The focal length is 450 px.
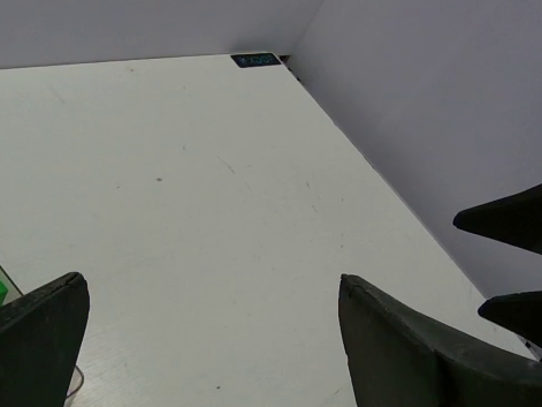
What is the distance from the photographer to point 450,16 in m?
0.731

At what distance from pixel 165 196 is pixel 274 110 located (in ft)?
0.977

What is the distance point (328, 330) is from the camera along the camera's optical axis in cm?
54.4

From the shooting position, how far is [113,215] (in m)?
0.498

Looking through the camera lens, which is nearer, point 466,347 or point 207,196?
point 466,347

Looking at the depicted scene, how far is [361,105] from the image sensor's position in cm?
86.7

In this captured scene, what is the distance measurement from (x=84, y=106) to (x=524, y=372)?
23.54 inches

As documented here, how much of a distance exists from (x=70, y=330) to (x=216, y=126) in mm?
572

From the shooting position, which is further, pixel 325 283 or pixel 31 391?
pixel 325 283

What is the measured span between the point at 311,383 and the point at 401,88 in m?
0.537

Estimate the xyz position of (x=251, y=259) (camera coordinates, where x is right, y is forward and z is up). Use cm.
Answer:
(-2.4, 55.3, -7.0)

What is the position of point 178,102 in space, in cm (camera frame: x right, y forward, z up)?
(-13.7, 67.0, 14.9)

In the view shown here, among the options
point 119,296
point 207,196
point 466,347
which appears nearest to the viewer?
point 466,347

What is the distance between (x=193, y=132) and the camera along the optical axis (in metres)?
0.646

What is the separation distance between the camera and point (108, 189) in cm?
51.6

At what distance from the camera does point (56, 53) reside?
1.907 ft

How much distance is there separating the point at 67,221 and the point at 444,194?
0.611 metres

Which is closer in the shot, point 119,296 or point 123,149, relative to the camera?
point 119,296

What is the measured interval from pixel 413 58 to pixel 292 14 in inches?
8.99

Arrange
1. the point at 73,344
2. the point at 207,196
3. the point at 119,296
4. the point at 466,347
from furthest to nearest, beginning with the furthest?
the point at 207,196, the point at 119,296, the point at 73,344, the point at 466,347

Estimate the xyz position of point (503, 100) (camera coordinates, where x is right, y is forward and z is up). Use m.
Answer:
(0.340, 0.707, 0.149)

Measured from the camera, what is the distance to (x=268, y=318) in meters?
0.513

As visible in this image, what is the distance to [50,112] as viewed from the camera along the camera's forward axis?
544 millimetres
